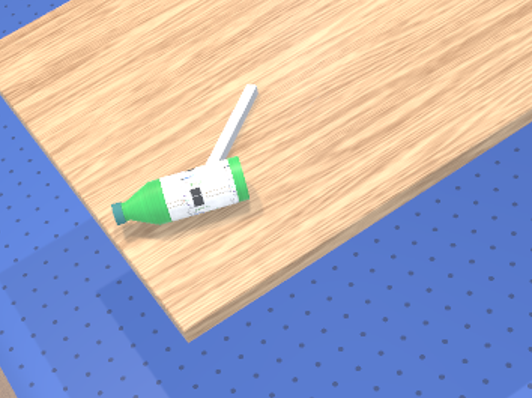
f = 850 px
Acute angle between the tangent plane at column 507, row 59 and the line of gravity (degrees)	90
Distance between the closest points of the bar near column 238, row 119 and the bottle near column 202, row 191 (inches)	0.5
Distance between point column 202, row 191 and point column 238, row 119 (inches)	6.7
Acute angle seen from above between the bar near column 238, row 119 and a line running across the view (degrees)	70
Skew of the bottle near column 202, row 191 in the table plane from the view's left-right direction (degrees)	14
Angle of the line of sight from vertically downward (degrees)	41
